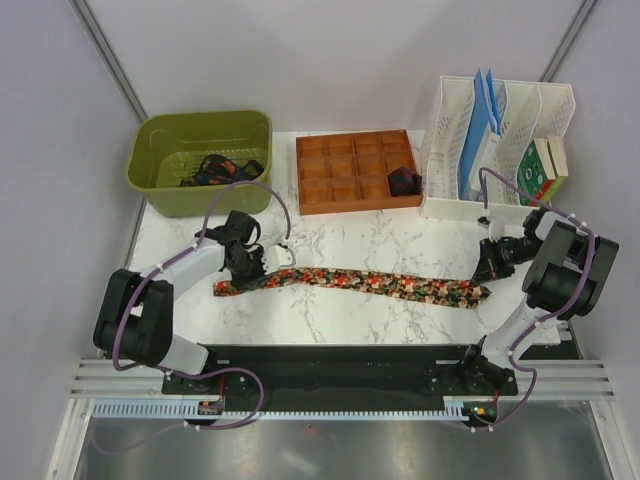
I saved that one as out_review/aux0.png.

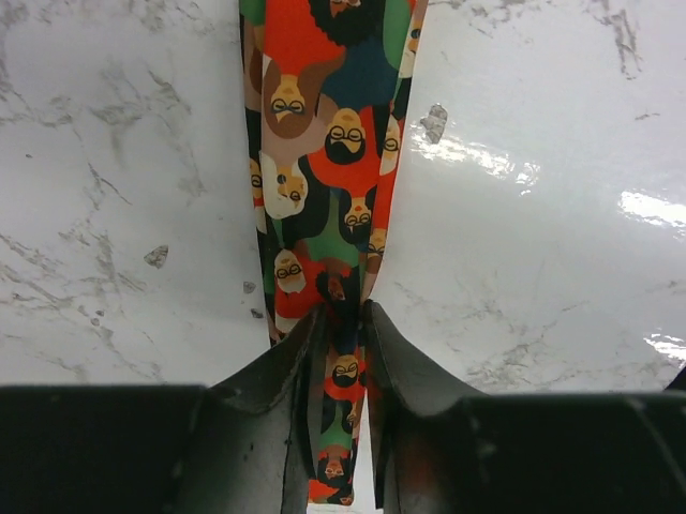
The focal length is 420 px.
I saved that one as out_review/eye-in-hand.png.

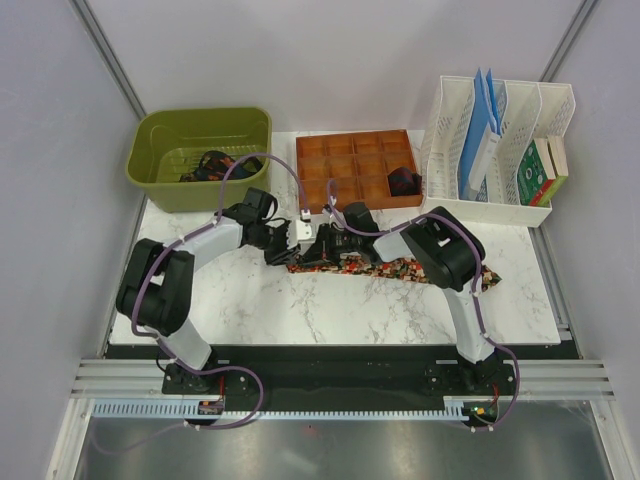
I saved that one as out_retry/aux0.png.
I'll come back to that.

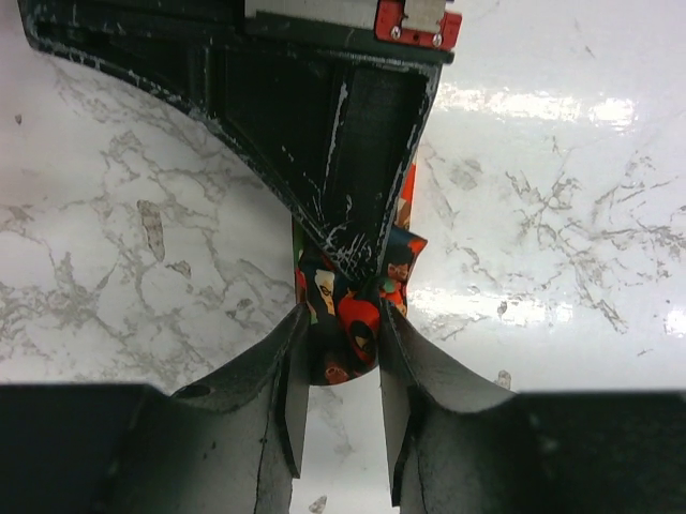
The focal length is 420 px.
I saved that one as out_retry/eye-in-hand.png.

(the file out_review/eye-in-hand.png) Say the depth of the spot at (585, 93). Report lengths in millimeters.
about 121 mm

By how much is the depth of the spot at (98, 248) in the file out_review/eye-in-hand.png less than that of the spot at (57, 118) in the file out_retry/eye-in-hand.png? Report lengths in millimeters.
27 mm

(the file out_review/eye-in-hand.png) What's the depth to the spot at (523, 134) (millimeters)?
about 127 mm

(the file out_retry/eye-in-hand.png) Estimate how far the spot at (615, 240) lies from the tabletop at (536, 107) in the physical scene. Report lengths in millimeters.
about 66 mm

